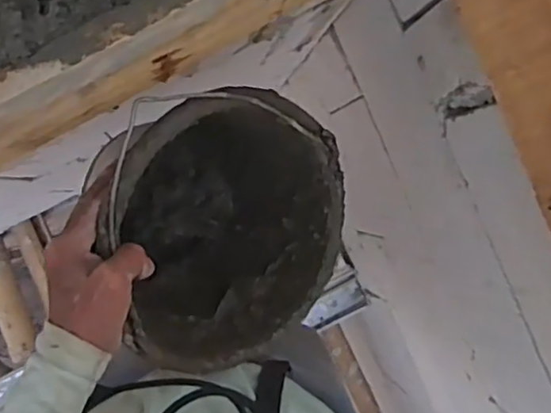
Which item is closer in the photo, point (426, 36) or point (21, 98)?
point (21, 98)

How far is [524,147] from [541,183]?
0.104 feet

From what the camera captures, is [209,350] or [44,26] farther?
[209,350]

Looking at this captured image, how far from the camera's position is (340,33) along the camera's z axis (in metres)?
0.860

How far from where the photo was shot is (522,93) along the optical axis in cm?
49.7

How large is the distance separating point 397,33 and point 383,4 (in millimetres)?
36

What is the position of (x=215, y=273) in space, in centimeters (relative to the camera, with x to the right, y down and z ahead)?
(-6.6, 7.2, 65.8)

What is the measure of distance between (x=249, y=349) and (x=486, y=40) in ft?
1.058

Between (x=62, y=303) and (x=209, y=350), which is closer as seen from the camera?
(x=62, y=303)

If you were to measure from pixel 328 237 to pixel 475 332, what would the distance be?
1.323 ft

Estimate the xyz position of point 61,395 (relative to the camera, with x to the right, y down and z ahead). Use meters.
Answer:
(-0.147, 0.129, 0.408)

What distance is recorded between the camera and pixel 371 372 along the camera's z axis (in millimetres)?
1720

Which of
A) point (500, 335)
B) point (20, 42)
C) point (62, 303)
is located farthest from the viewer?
point (500, 335)

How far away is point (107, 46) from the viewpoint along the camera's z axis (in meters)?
0.352

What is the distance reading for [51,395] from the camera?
0.403 metres

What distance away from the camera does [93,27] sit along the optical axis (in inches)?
13.89

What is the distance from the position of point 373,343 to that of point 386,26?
114.4 cm

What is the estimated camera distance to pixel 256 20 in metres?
0.444

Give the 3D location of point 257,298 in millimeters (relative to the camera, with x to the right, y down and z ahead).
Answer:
(-19, 91, 613)

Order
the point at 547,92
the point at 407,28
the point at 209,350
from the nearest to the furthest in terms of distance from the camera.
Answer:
the point at 547,92
the point at 209,350
the point at 407,28

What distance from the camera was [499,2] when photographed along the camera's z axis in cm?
47.4

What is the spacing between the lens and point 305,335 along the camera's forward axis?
787mm

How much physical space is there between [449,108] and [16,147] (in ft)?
1.439
